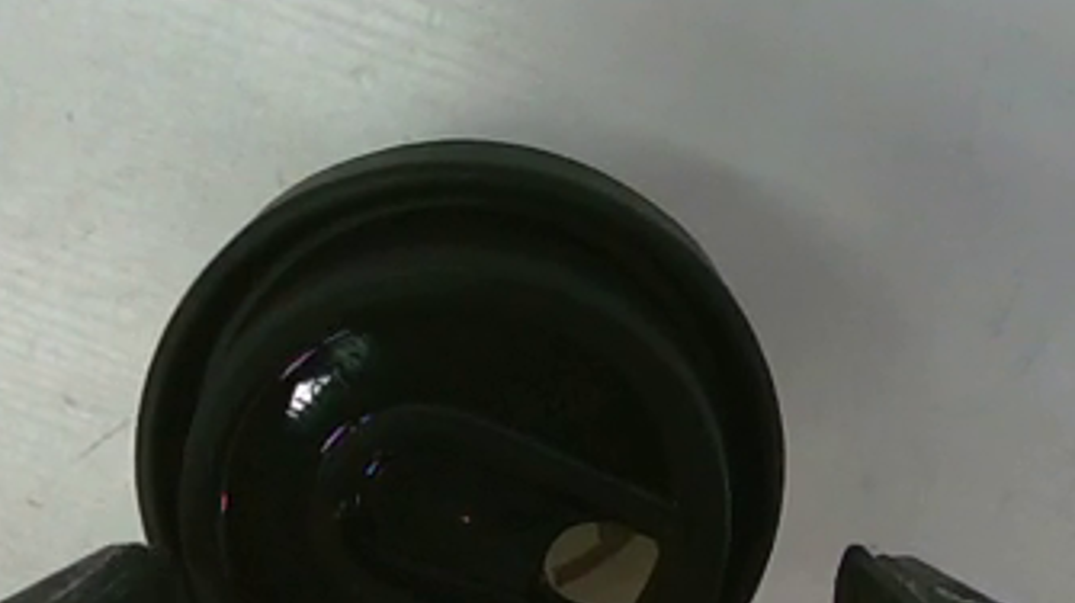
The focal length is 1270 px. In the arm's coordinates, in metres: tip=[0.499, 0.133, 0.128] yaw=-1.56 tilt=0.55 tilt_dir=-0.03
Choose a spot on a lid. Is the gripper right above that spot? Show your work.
Lid: at (463, 418)
Going straight down, the gripper lands at: (484, 484)
Error right in the picture ≈ -0.003 m
Error up in the picture ≈ 0.009 m
Picture right, in the arm's axes = (cos(yaw), sin(yaw)) = (cos(-1.56), sin(-1.56)) = (0.011, -1.000)
Picture up, in the arm's axes = (-sin(yaw), cos(yaw)) = (1.000, 0.011)
Move = error right * picture right + error up * picture up = -0.003 * (0.011, -1.000) + 0.009 * (1.000, 0.011) = (0.009, 0.003) m
Target = tip + move = (0.499, 0.133) + (0.009, 0.003) = (0.508, 0.136) m
Distance to move = sqrt(0.009^2 + 0.003^2) = 0.009 m
Lined up (within 0.02 m)? 0.009 < 0.02, so yes
